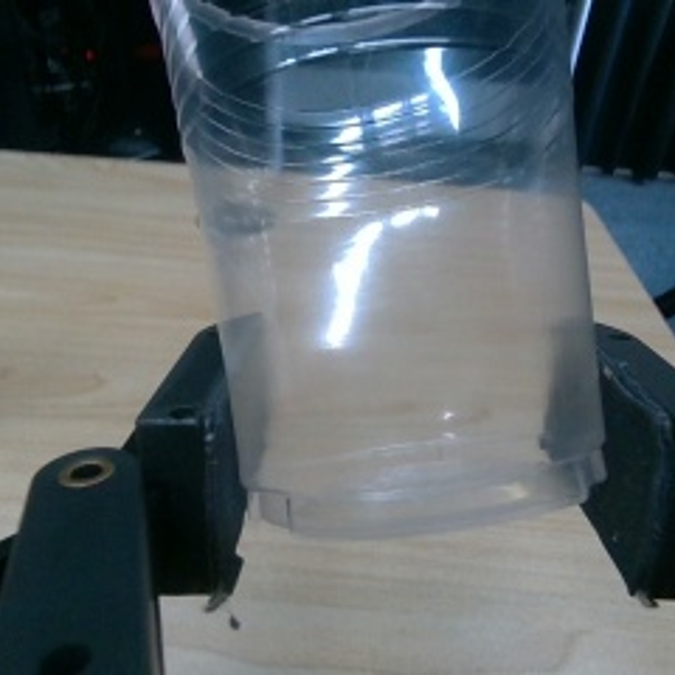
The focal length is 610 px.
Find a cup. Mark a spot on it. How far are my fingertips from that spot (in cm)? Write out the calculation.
Where the fingertips would meet: at (395, 372), depth ≈ 11.2 cm
Cup: at (375, 113), depth ≈ 6.8 cm
Forward = object depth − fingertip depth = 6.8 − 11.2 = -4.4 cm
Right of the fingertips ≈ -0.6 cm
Down from the fingertips ≈ -3.1 cm
Distance = √(forward² + right² + down²) = √((-4.4)² + (-0.6)² + (-3.1)²) = 5.4 cm
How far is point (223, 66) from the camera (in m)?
0.072
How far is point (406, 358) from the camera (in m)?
0.071
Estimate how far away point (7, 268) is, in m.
0.333
